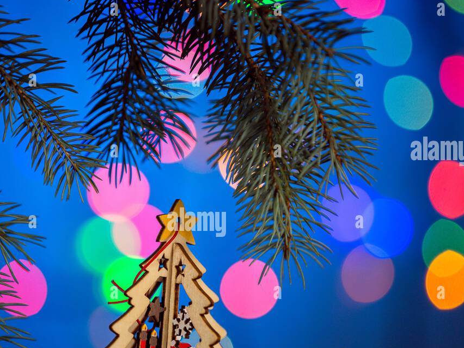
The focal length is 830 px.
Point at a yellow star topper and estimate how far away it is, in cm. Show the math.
Position in the image: (177, 223)
Edges: (160, 242), (187, 213)
Apparent size = sqrt((187 - 160)^2 + (242 - 213)^2) = 40 px
Physical size: about 1.6 cm
Depth = focal length * physical size / apparent size = 830 * 1.6 / 40 = 33.2 cm
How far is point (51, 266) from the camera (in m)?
0.408
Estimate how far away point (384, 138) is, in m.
0.423
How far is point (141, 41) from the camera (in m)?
0.310
